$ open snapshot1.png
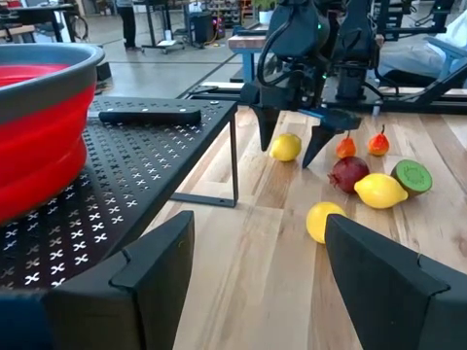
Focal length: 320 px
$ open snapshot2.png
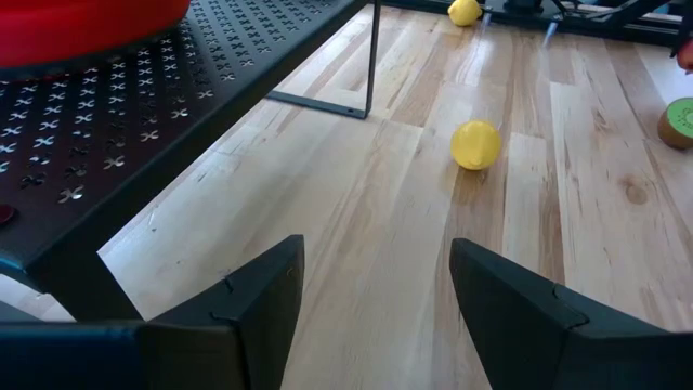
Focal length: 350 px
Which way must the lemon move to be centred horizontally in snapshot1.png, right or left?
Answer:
left
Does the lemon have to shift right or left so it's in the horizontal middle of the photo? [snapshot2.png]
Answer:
left
